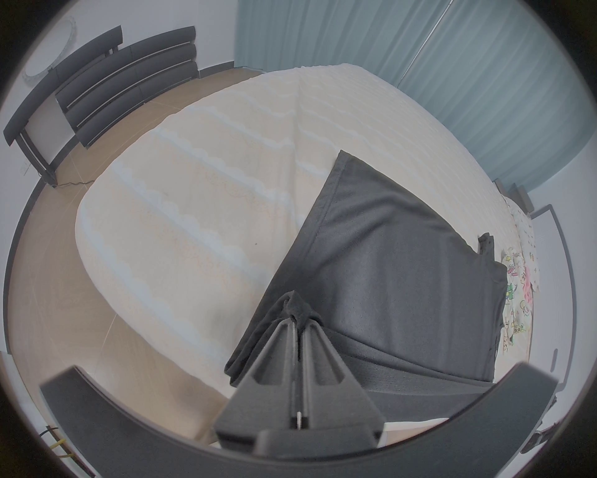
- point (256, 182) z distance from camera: 6.9 in.
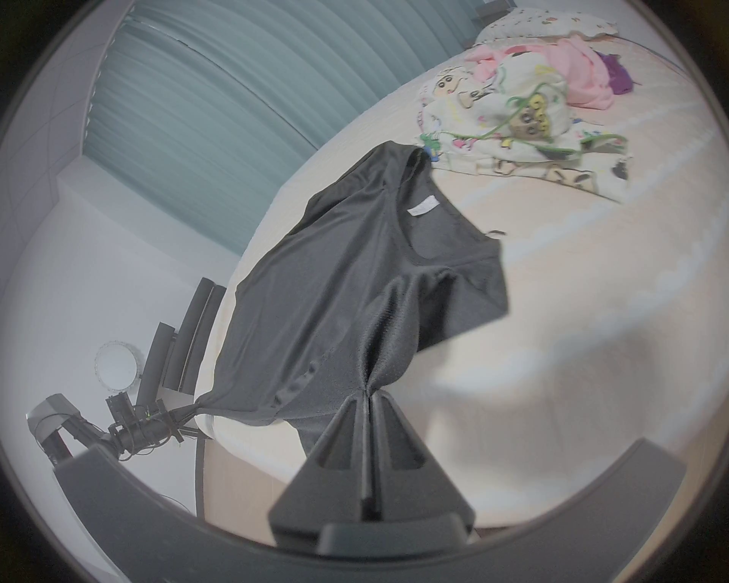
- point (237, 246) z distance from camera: 85.5 in.
